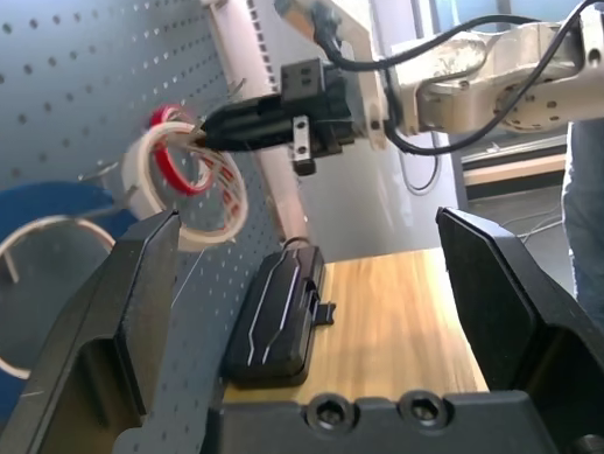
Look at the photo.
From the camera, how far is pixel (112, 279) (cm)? 9.1 centimetres from the camera.
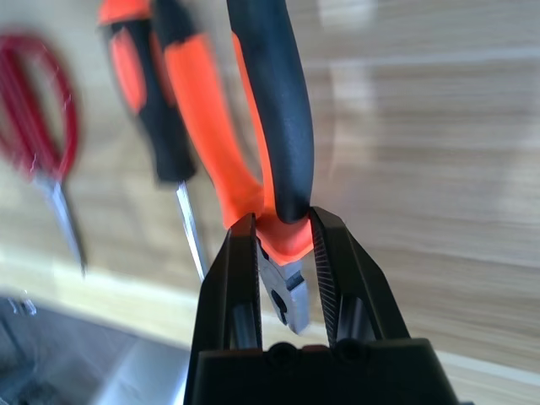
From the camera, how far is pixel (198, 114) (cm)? 15.0 centimetres from the camera.
